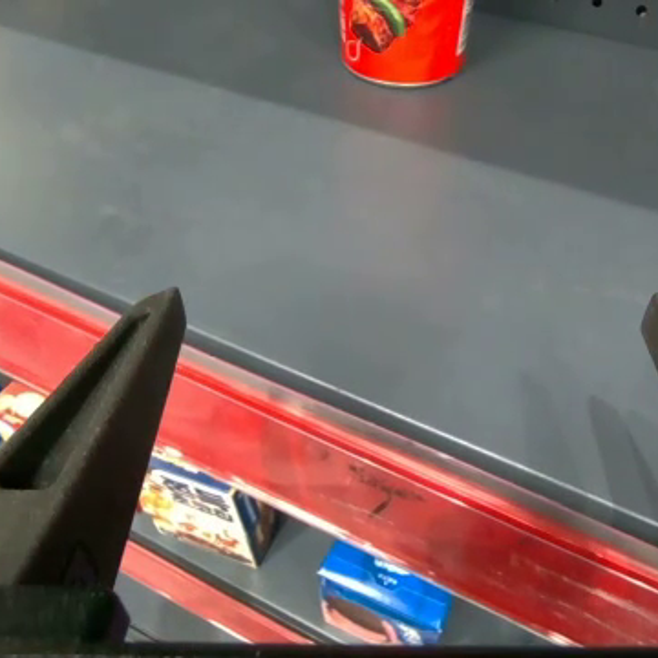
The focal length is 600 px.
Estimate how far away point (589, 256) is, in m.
0.223
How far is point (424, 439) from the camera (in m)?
0.172
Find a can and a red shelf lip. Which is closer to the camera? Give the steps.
Can: at (404, 35), depth ~ 28.2 cm
Red shelf lip: at (518, 554), depth ~ 16.5 cm
Compare the depths: 16.5 < 28.2
Closer to the camera: red shelf lip
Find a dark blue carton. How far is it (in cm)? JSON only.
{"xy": [384, 604], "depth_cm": 40.2}
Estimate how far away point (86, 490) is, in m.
0.079
